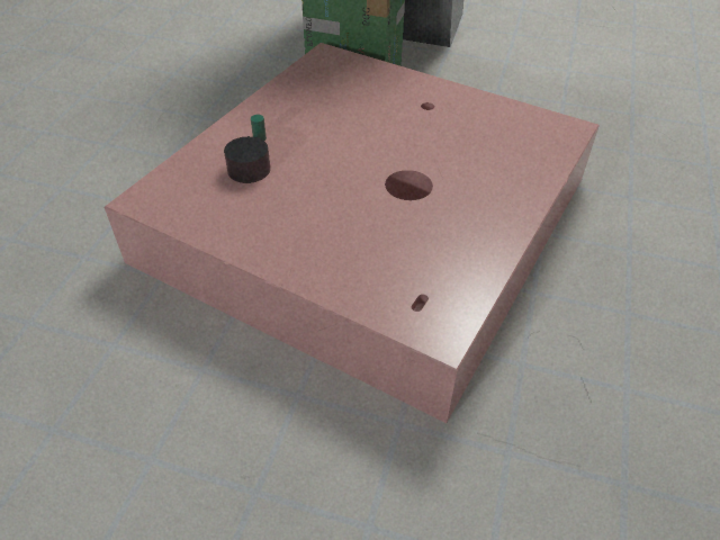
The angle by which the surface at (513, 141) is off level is 0 deg.
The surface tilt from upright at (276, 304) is 0 deg.
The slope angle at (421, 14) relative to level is 76 deg.
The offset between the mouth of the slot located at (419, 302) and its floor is 0.2 inches.
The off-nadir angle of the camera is 43 deg.
